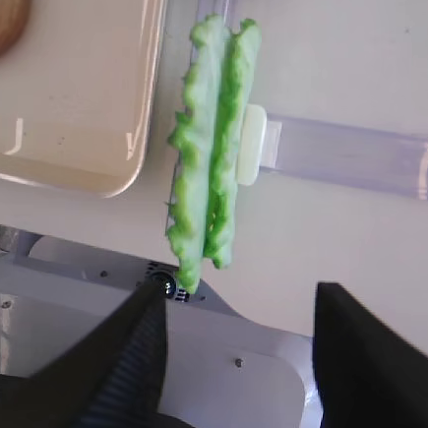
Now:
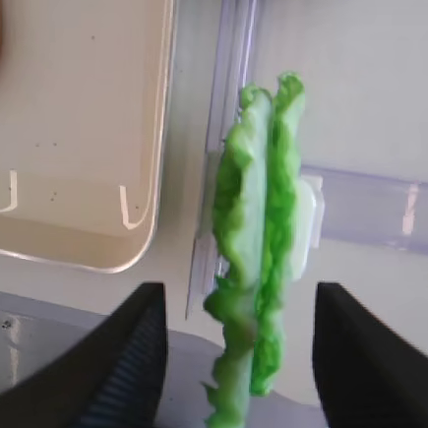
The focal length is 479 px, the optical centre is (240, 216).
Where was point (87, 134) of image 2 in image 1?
[92, 87]
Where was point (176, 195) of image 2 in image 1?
[163, 139]
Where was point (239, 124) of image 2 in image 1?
[199, 25]
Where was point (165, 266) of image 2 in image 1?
[152, 201]
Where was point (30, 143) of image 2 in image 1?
[45, 94]
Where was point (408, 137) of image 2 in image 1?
[350, 90]
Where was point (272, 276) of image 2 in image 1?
[221, 142]
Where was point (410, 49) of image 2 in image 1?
[350, 20]
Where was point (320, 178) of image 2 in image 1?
[279, 124]
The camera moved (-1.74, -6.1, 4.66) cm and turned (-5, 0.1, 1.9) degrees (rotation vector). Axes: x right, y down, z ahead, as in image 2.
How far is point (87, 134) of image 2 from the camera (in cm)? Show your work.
Same point in image 1: (92, 87)
Lens distortion: small
Without the rotation = (92, 87) rotated by (5, -0.1, -1.9) degrees = (82, 46)
Shift in y = 46 - 134 = -88 px
Pixels from centre = 46 - 216 = -170 px
Depth = (focal length * move down - pixels from centre * move ahead) / shift = (479 * (-6.1) - (-170) * 4.66) / (-88) = (-2921.9 - (-792.2)) / (-88) = -2129.7 / (-88) = 24.2 cm
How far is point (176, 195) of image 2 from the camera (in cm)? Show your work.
Same point in image 1: (163, 139)
Lens distortion: small
Without the rotation = (163, 139) rotated by (5, -0.1, -1.9) degrees = (157, 98)
Shift in y = 98 - 195 = -97 px
Pixels from centre = 98 - 216 = -118 px
Depth = (focal length * move down - pixels from centre * move ahead) / shift = (479 * (-6.1) - (-118) * 4.66) / (-97) = (-2921.9 - (-549.88)) / (-97) = -2372.02 / (-97) = 24.5 cm
